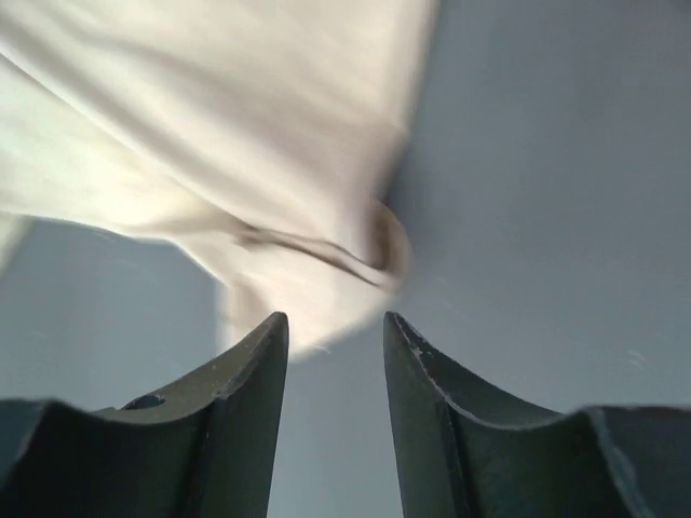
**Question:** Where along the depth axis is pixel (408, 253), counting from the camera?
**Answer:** around 22.3 centimetres

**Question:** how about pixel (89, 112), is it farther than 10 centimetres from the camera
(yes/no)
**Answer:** yes

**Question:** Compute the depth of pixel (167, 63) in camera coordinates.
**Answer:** around 21.0 centimetres

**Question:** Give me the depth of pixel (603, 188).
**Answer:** around 20.0 centimetres

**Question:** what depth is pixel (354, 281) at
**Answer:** around 21.2 centimetres

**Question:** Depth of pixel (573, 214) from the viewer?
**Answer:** around 20.5 centimetres

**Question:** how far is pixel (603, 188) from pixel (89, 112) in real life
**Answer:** around 25.9 centimetres

